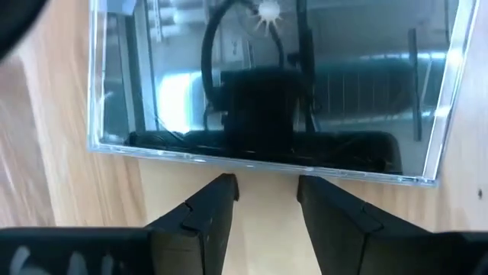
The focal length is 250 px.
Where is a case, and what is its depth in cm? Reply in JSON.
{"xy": [295, 86], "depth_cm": 11.1}
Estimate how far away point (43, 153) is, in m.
0.116
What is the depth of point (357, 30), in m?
0.107
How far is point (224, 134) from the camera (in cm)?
11.4
